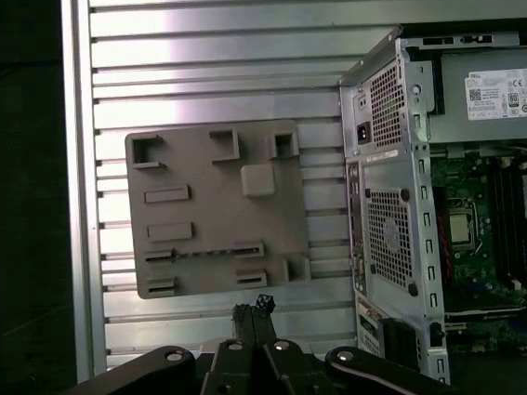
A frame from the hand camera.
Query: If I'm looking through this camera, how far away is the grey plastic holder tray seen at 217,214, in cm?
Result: Approximately 46.1 centimeters.
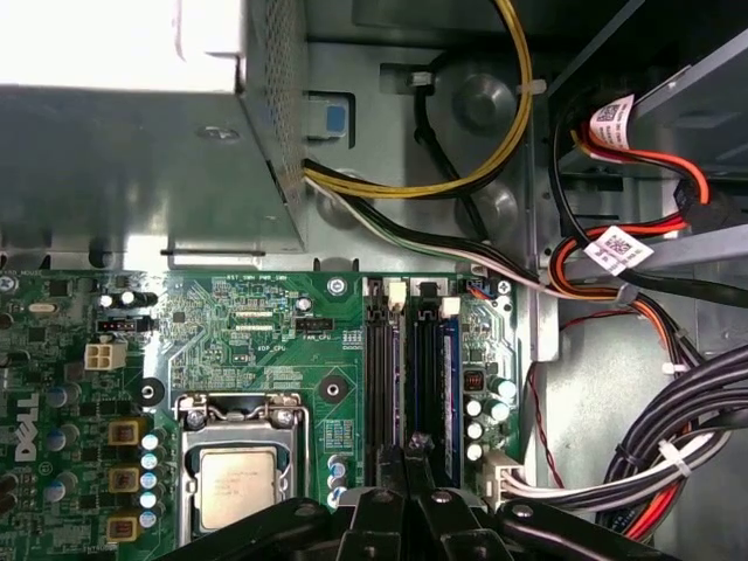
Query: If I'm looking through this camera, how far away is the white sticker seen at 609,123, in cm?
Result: Approximately 15.2 centimeters.
